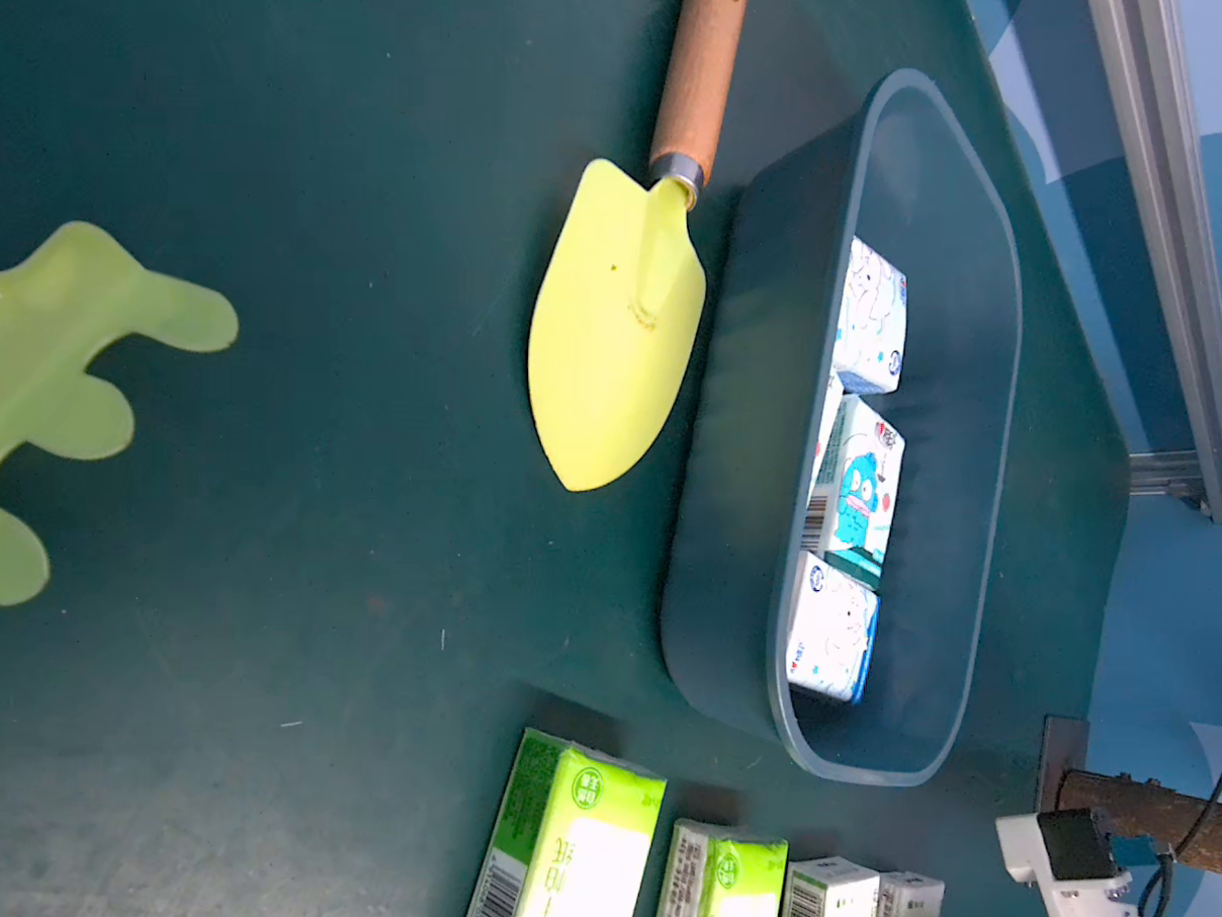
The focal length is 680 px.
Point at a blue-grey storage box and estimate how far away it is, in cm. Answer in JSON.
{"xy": [888, 180], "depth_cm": 29.5}
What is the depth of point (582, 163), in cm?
23.1
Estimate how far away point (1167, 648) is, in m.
0.74
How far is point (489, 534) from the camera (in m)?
0.22
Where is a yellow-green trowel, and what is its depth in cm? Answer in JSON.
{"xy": [619, 307], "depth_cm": 23.5}
